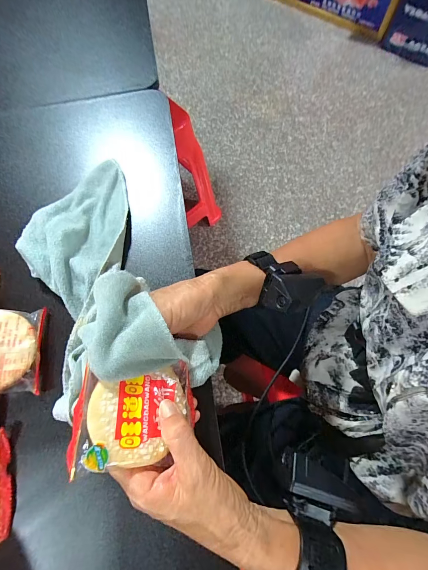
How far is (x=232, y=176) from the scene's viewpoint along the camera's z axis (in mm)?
1291

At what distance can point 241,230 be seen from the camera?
119.7cm

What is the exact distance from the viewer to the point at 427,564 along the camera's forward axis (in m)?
0.227

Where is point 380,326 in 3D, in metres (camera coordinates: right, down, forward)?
(0.149, 0.037, 0.258)

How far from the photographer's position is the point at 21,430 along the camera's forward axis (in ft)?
0.934

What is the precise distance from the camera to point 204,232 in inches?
47.49

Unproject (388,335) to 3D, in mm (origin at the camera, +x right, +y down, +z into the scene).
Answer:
(154, 45, 254)

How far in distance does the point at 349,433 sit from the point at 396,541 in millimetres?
94

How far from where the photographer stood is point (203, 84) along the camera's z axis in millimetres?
1498

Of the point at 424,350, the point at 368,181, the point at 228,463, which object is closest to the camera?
the point at 424,350

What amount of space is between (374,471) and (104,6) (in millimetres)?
807

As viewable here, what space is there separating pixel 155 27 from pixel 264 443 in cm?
206.8

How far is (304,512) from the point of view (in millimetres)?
238

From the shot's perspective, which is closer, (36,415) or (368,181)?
(36,415)

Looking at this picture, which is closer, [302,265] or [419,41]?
[302,265]

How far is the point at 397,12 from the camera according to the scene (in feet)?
4.691

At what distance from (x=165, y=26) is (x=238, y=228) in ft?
4.248

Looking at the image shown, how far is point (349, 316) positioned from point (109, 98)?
46.9 centimetres

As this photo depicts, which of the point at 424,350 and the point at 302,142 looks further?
the point at 302,142

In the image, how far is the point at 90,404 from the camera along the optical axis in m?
0.209

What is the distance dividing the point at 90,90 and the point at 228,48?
1.558 m

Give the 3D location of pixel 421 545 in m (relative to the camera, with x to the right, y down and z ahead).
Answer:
(0.171, 0.215, 0.238)

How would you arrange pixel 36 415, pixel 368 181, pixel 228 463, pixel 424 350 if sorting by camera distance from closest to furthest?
pixel 424 350
pixel 36 415
pixel 228 463
pixel 368 181
